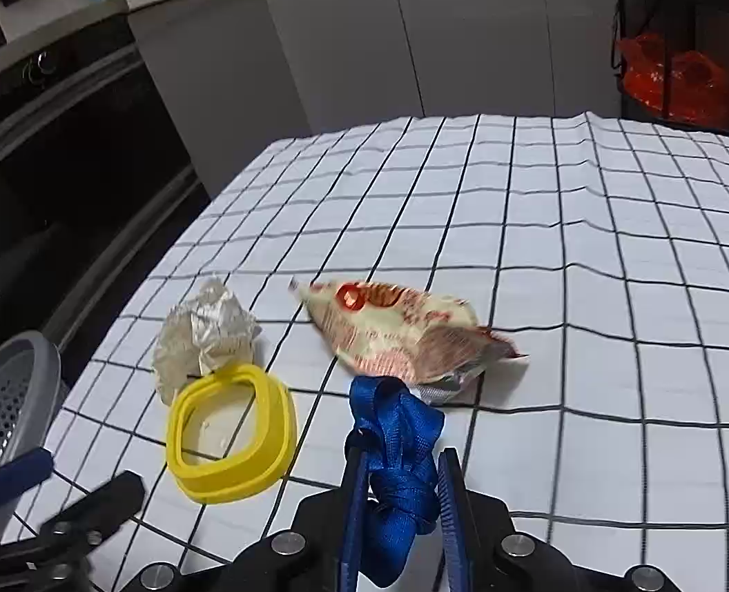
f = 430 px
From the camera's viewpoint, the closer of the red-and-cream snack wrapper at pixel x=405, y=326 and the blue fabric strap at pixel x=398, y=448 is the blue fabric strap.
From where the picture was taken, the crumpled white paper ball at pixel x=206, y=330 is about 0.212 m away.
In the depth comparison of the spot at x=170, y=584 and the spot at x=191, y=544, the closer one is the spot at x=170, y=584.
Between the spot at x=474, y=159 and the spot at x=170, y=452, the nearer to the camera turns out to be the spot at x=170, y=452.
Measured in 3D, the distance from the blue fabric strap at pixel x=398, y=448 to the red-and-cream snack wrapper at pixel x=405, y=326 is 0.069 m.
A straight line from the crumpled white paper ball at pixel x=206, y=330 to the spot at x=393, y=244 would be 0.135 m long.
